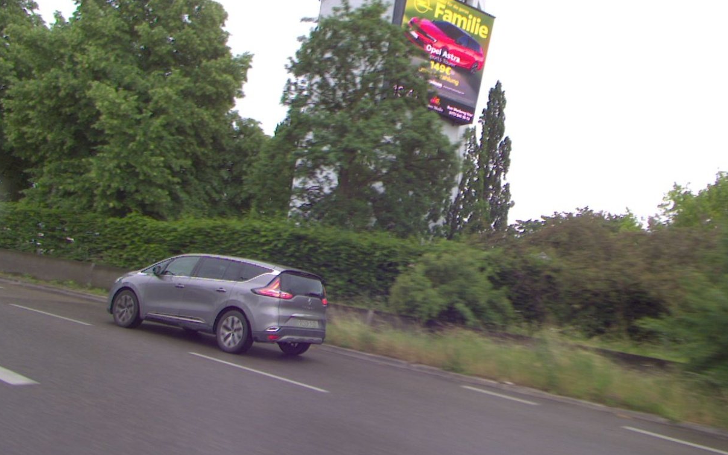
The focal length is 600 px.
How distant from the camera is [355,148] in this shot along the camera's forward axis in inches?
723

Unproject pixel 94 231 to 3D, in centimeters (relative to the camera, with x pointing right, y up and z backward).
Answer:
(-917, -17, -2124)

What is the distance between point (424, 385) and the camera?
1024cm

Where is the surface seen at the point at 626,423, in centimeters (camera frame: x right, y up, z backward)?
(423, -303, -906)

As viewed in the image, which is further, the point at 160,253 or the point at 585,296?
the point at 160,253

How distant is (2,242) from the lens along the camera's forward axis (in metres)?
22.9

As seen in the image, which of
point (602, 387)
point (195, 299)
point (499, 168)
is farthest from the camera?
point (499, 168)

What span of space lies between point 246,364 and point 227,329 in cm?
106

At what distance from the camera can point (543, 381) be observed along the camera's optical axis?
1080cm

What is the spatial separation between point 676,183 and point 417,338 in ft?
105

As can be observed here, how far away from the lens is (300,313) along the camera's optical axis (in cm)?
1004

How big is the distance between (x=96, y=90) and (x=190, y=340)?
11792mm

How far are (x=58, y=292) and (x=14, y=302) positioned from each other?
185 inches

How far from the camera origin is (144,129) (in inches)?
839

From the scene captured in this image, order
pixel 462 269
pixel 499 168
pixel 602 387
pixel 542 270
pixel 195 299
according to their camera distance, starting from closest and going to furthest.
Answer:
pixel 602 387 < pixel 195 299 < pixel 462 269 < pixel 542 270 < pixel 499 168

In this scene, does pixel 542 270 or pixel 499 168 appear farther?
pixel 499 168

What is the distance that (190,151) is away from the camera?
910 inches

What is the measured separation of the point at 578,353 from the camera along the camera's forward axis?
1112 centimetres

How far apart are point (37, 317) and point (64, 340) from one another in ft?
10.4

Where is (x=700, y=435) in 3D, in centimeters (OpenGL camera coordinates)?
(535, -318, -885)

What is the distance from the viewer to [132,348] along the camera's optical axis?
379 inches

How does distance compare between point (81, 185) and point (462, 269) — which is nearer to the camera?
point (462, 269)

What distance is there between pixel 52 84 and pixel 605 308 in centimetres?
1983
